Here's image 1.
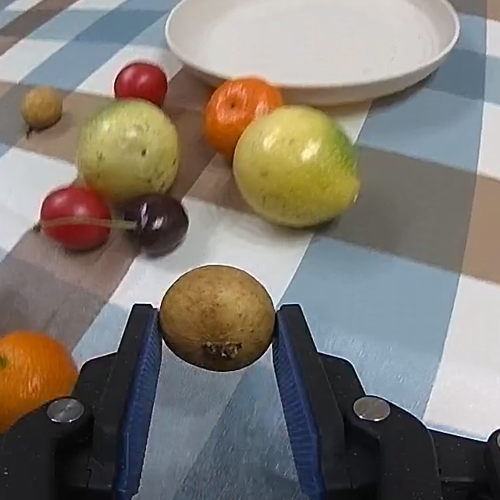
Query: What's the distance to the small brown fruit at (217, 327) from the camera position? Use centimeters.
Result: The small brown fruit at (217, 327) lies at roughly 10.7 cm from the camera.
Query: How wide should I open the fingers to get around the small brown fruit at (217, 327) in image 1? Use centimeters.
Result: Edge to edge, the small brown fruit at (217, 327) in image 1 spans 2.8 cm.
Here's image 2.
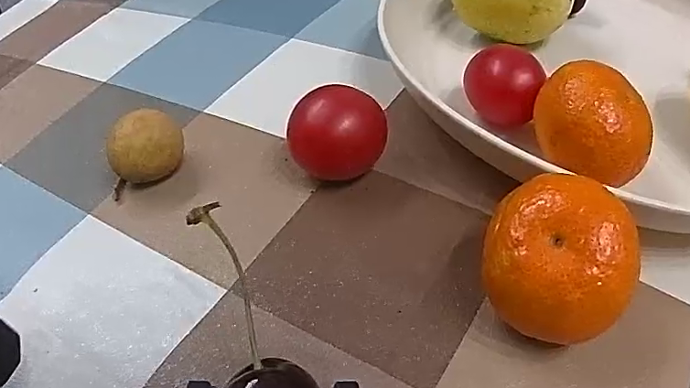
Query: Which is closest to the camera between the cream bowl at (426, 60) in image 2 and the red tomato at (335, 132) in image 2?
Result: In the comparison between the cream bowl at (426, 60) in image 2 and the red tomato at (335, 132) in image 2, the closer to the camera is the red tomato.
